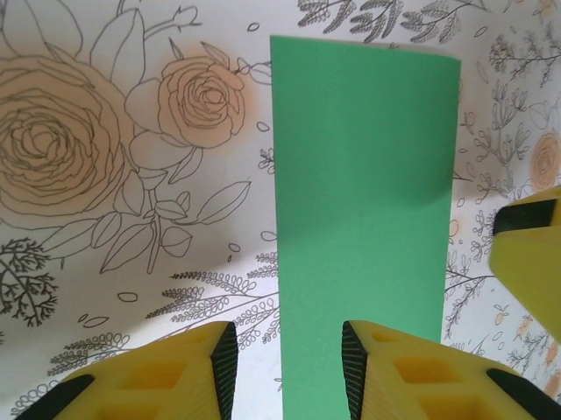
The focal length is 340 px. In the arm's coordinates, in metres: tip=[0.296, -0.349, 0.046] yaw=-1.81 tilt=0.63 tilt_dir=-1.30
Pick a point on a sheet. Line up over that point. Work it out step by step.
Sheet: at (138, 229)
Going straight down, the gripper lands at: (244, 299)
Gap right in the picture ≈ -0.032 m
Gap up in the picture ≈ 0.029 m
Picture right, in the arm's axes = (cos(yaw), sin(yaw)) = (cos(-1.81), sin(-1.81)) = (-0.237, -0.972)
Picture up, in the arm's axes = (-sin(yaw), cos(yaw)) = (0.972, -0.237)
Move = gap right × picture right + gap up × picture up = -0.032 × (-0.237, -0.972) + 0.029 × (0.972, -0.237) = (0.036, 0.024) m
Target = tip + move = (0.296, -0.349) + (0.036, 0.024) = (0.332, -0.325) m
Length of the move = √(0.036² + 0.024²) = 0.043 m
Lined up to begin with (within 0.02 m)? 0.043 ≥ 0.02, so no
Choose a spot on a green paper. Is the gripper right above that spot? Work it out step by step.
Green paper: at (365, 114)
Going straight down, the gripper lands at: (244, 299)
Gap right in the picture ≈ 0.052 m
Gap up in the picture ≈ 0.064 m
Picture right, in the arm's axes = (cos(yaw), sin(yaw)) = (cos(-1.81), sin(-1.81)) = (-0.237, -0.972)
Picture up, in the arm's axes = (-sin(yaw), cos(yaw)) = (0.972, -0.237)
Move = gap right × picture right + gap up × picture up = 0.052 × (-0.237, -0.972) + 0.064 × (0.972, -0.237) = (0.050, -0.066) m
Target = tip + move = (0.296, -0.349) + (0.050, -0.066) = (0.346, -0.415) m
Length of the move = √(0.050² + (-0.066)²) = 0.083 m
Lined up (within 0.02 m)? 0.083 ≥ 0.02, so no
